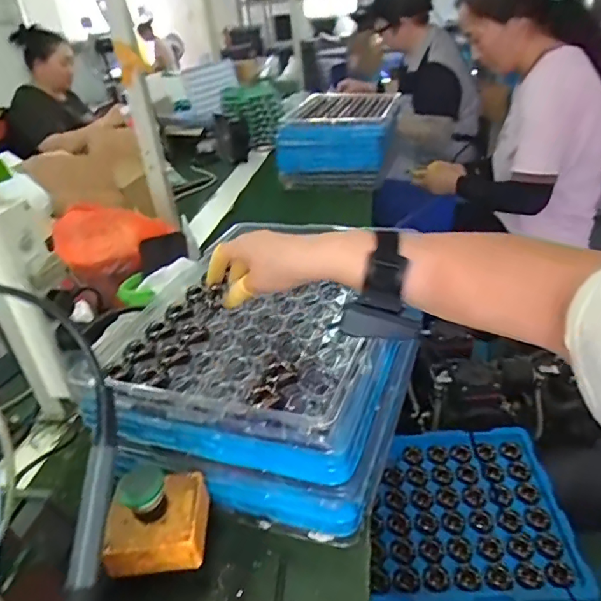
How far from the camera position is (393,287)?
42.4cm

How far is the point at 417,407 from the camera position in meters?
1.079

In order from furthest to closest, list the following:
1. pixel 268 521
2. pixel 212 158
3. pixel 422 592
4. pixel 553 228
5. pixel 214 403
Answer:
pixel 212 158 → pixel 553 228 → pixel 422 592 → pixel 268 521 → pixel 214 403

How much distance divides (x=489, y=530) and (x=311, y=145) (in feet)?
2.960

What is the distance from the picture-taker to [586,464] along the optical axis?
39.13 inches

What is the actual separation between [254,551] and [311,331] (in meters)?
0.216

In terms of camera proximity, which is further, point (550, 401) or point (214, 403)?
point (550, 401)

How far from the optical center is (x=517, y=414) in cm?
106.9

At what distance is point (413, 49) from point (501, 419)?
134.7 centimetres

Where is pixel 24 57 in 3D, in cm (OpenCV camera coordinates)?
(-119.4, -105.1, 216.9)

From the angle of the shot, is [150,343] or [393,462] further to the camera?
[393,462]

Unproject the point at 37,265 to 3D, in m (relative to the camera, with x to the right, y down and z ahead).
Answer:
(-0.275, -0.036, 0.525)

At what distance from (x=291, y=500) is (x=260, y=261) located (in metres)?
0.212

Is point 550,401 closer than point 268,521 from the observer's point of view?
No

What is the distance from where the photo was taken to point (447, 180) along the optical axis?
131.6 cm

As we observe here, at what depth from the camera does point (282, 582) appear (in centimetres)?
42.0

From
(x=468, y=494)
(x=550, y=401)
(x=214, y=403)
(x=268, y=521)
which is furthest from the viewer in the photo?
(x=550, y=401)

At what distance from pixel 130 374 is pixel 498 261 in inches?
13.83

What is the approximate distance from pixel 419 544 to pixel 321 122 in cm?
95.5

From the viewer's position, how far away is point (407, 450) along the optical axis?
0.817 meters

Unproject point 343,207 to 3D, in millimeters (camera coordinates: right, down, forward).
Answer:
(113, -246, 1320)

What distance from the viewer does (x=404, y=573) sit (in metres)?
0.654

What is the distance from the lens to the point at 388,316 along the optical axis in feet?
1.432
